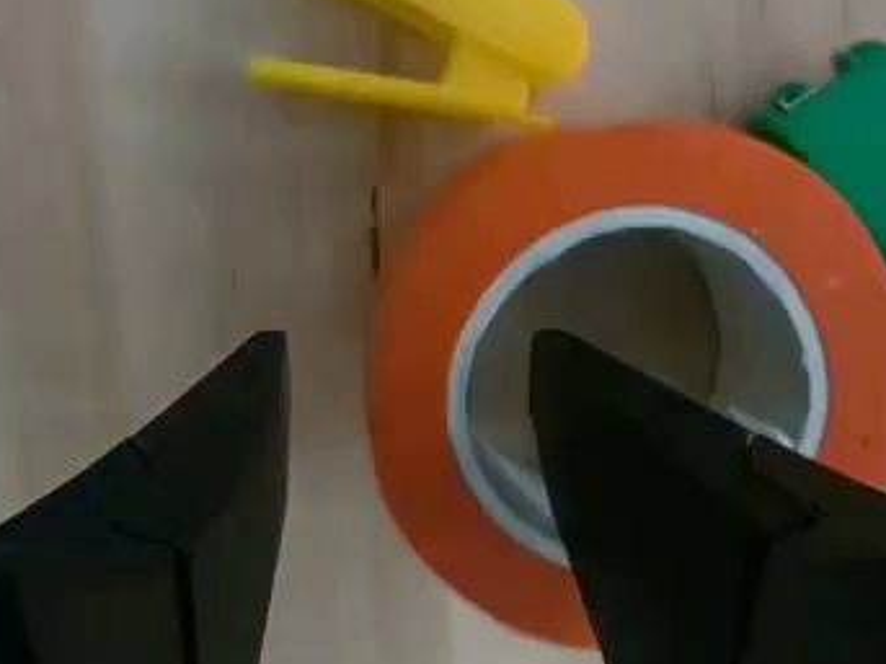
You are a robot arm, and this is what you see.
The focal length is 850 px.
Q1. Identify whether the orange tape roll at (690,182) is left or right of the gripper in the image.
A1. Right for the orange tape roll at (690,182).

